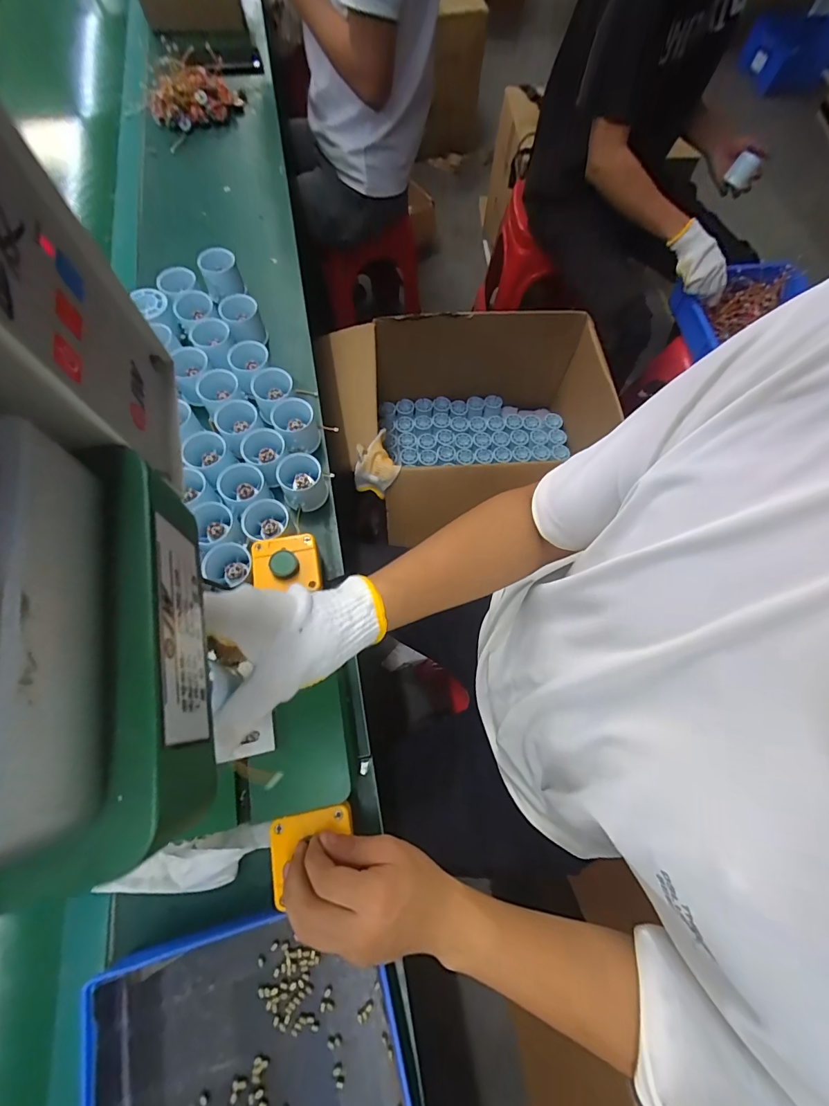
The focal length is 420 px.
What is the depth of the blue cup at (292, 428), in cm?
53.8
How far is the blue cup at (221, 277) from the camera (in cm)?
62.3
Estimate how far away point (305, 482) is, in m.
0.48
